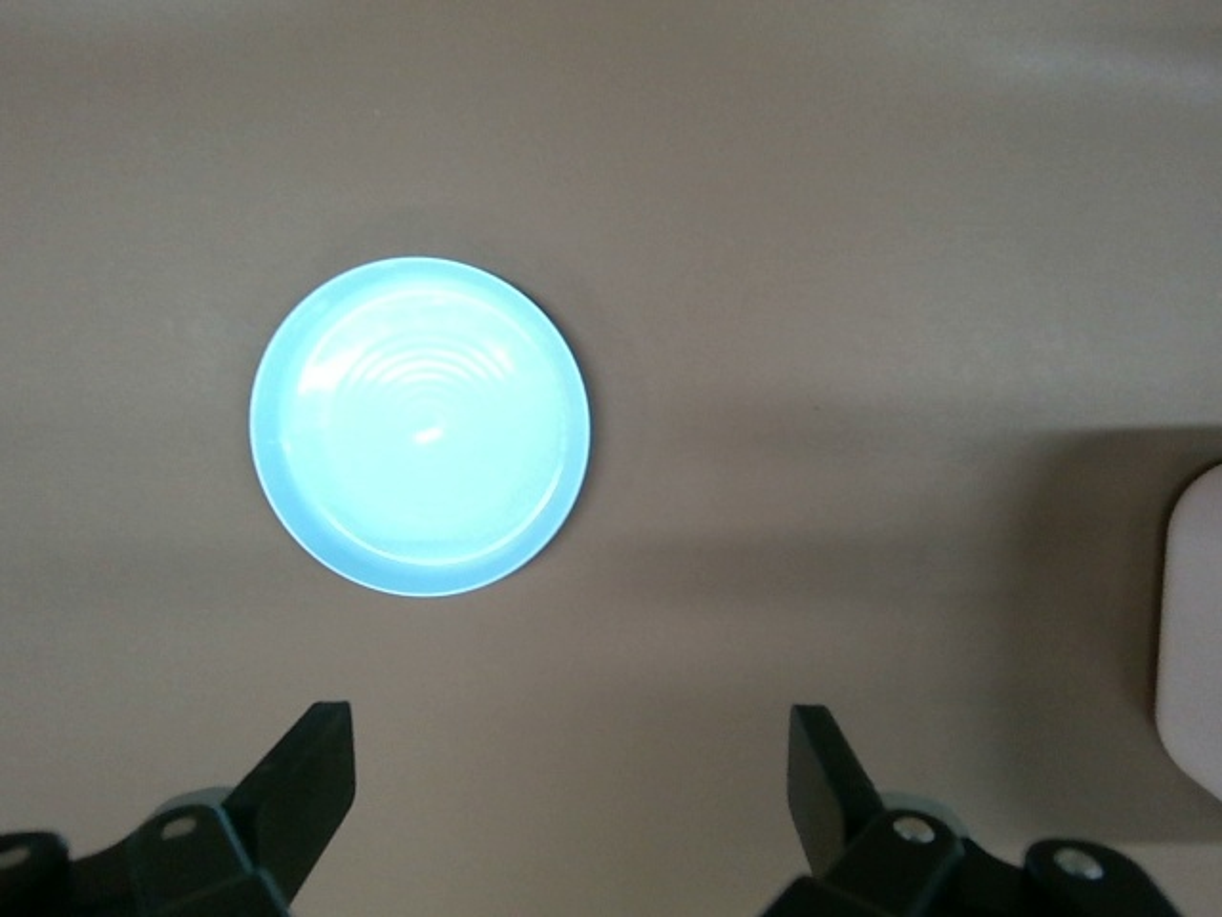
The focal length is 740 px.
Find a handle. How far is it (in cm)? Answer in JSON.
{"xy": [1194, 612], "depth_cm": 39.9}
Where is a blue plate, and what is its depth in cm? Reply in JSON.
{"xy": [421, 426], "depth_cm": 41.7}
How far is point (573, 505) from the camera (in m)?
0.43
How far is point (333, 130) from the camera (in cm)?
40.5
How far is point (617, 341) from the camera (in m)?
0.42
